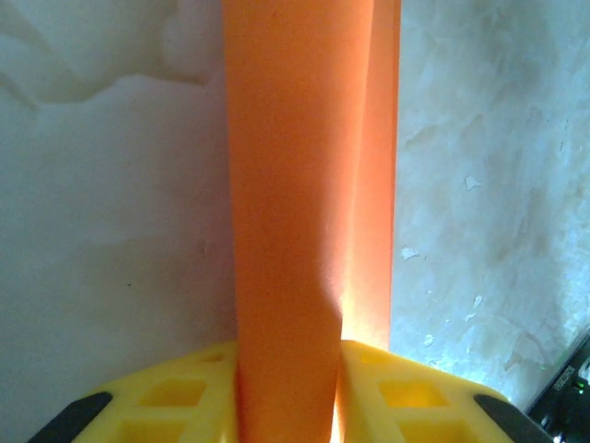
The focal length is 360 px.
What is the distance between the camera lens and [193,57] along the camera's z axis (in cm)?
8.2

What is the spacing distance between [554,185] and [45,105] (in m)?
0.282

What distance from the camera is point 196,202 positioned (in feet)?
0.294

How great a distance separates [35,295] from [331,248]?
6.0 centimetres

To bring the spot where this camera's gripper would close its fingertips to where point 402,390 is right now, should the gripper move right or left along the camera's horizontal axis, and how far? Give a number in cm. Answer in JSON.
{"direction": "right", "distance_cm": 2.2}

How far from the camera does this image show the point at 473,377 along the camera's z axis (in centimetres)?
22.0

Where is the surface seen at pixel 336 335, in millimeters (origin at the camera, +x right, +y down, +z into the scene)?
(9, 21, 68)

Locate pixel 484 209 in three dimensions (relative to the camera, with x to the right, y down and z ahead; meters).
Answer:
(0.100, -0.008, 0.184)

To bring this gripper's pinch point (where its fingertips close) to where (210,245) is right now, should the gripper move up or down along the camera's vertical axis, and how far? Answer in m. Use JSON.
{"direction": "up", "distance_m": 0.029}

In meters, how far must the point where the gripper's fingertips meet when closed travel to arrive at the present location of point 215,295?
0.026

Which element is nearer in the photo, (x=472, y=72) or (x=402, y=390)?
(x=402, y=390)

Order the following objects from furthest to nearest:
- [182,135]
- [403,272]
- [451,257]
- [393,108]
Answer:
[451,257], [403,272], [393,108], [182,135]

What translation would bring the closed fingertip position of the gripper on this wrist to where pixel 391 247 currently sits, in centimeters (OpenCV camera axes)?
(3.8, -2.5, 4.4)

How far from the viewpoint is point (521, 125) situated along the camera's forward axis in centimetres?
19.1

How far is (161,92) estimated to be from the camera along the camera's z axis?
0.261 ft

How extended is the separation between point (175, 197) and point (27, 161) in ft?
0.097

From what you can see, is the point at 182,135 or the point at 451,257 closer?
the point at 182,135

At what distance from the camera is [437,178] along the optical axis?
15.2cm

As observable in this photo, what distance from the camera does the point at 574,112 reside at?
0.235 m

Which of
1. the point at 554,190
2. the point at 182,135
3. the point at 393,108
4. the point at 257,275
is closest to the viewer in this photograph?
the point at 257,275

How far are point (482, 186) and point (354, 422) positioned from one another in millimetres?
148

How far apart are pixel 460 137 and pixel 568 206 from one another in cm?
17.3

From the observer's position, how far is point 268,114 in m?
0.053

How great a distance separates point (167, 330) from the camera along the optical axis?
9.2 centimetres

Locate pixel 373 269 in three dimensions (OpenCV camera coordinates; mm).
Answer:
(27, 14, 116)

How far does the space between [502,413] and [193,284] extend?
7.1 centimetres

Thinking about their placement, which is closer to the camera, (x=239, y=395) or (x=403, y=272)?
(x=239, y=395)
